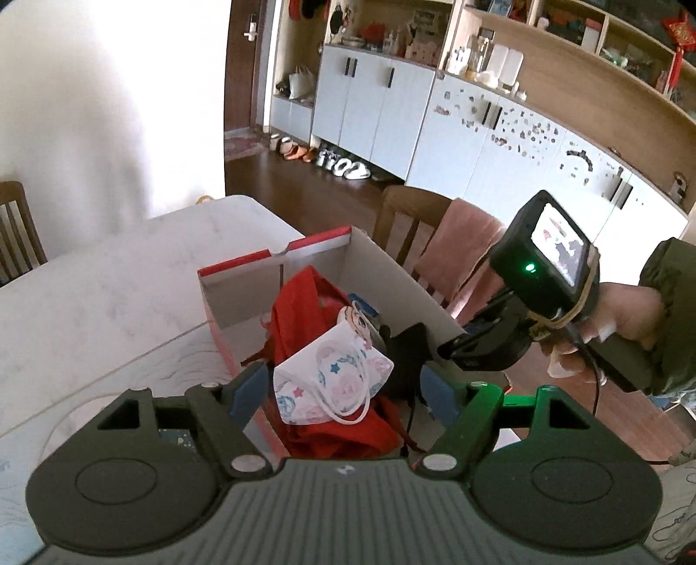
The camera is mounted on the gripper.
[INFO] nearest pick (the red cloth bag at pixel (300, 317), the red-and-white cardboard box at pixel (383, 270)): red cloth bag
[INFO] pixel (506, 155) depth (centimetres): 148.8
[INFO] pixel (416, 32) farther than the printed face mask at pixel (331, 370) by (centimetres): 142.2
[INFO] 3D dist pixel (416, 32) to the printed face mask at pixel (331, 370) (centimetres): 237.2
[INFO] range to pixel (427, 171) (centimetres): 189.6
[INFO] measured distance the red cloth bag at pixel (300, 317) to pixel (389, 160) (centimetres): 200.8
